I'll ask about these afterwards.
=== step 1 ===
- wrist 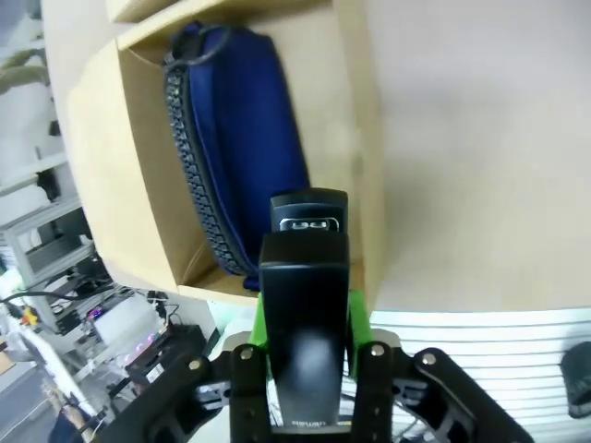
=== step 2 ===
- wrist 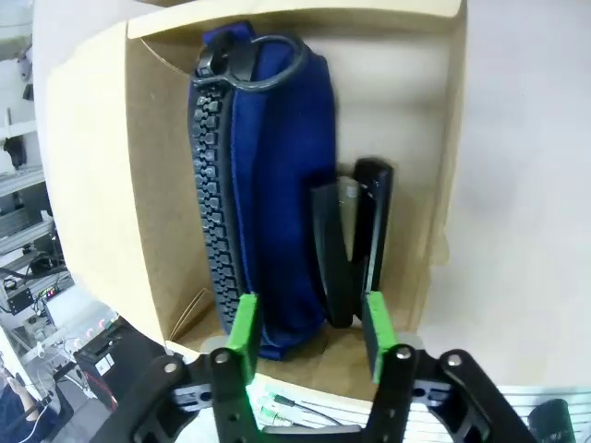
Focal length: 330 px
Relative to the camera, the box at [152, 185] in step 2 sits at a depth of 215 mm.
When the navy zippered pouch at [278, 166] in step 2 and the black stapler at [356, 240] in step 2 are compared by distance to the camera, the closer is the navy zippered pouch.
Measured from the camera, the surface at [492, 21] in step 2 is 160 mm away.
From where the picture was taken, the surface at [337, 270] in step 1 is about 99 mm away.
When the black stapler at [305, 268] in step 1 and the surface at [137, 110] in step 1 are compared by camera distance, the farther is the surface at [137, 110] in step 1.
